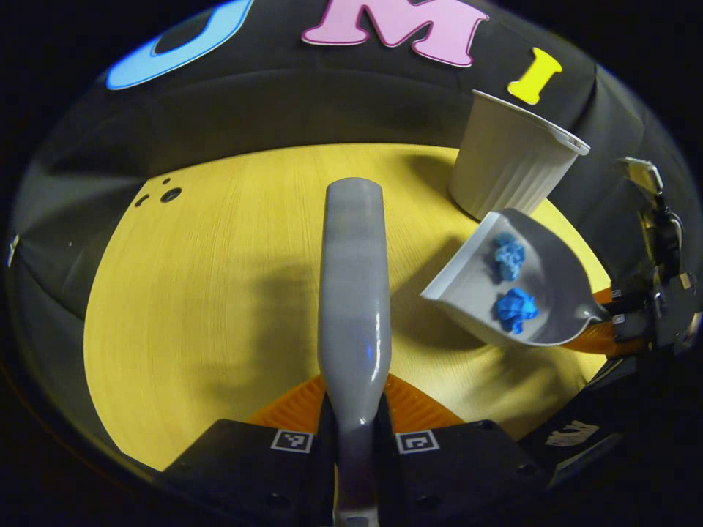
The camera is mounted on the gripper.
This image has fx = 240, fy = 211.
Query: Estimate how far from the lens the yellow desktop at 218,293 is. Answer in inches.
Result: 9.2 in
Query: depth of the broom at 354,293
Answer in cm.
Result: 10.7 cm
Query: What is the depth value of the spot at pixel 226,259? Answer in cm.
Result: 26.1 cm
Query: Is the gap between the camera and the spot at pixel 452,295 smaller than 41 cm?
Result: Yes
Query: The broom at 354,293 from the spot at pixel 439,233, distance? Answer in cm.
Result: 24.8 cm
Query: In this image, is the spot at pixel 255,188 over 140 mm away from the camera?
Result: Yes
